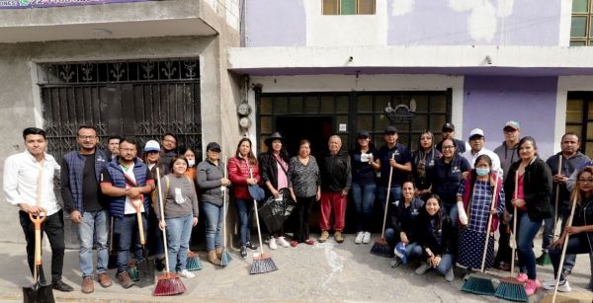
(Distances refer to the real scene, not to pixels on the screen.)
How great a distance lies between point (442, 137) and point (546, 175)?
1.83 metres

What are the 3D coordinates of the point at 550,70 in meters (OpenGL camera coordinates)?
(3.94, 1.26, -5.38)

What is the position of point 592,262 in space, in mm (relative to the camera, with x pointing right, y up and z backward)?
(3318, -1241, -3881)

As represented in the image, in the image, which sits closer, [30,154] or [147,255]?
[30,154]

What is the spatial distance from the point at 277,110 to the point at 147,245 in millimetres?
2967

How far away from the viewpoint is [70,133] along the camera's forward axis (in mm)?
5586

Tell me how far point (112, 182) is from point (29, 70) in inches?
117

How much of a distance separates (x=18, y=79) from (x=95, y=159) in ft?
8.99

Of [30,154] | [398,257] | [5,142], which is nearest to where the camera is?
[30,154]

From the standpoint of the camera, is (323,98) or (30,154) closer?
(30,154)

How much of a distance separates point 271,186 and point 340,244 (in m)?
1.43

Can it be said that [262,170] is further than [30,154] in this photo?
Yes

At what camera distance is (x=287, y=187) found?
5.30m

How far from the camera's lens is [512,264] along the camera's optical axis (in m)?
3.92

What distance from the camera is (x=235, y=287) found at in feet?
13.9

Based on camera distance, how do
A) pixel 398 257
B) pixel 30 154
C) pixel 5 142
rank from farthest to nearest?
pixel 5 142, pixel 398 257, pixel 30 154

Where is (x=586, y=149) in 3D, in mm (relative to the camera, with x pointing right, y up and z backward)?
(5044, 34, -6020)

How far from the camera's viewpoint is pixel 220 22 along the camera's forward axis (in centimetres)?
499

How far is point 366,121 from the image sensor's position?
605cm

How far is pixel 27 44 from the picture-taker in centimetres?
537

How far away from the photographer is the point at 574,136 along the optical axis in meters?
4.42

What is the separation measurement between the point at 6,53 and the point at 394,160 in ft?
20.5

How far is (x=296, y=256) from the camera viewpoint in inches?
198
